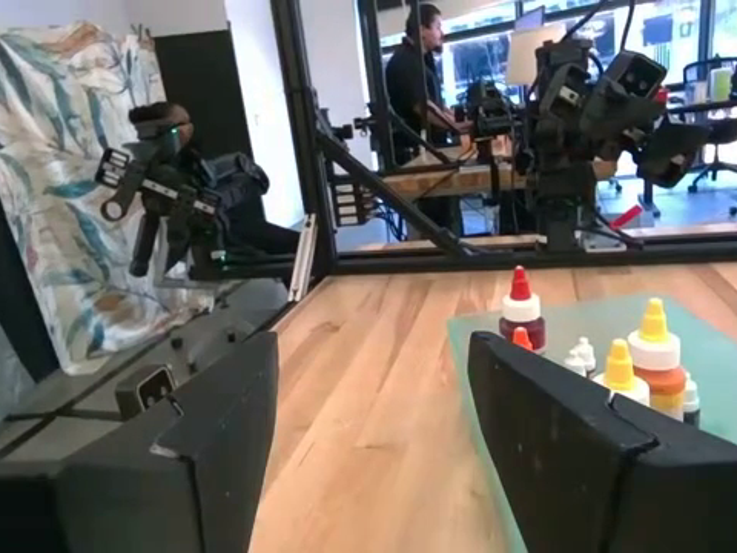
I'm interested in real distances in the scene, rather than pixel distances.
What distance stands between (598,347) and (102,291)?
96.52 inches

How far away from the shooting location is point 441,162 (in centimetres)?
194.9

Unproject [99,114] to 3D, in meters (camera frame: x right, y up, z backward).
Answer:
(-1.238, 0.744, -2.210)

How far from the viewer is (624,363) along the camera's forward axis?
0.262 m

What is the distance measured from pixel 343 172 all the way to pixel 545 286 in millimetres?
352

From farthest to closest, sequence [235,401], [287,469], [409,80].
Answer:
[409,80] > [287,469] > [235,401]

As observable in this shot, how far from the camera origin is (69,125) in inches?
84.54

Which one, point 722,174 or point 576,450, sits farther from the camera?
point 722,174

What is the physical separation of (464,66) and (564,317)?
10.558ft

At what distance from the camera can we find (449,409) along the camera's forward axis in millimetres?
430

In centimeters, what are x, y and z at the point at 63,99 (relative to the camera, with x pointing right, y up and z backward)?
(-134.6, 78.3, -211.0)

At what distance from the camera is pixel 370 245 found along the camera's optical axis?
3.040ft

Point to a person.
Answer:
(424, 77)

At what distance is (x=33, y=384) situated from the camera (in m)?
2.169

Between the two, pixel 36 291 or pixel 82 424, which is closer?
pixel 82 424

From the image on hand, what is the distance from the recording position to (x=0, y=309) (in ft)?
6.613

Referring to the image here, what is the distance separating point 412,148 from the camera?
2160mm

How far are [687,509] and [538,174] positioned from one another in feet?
2.194
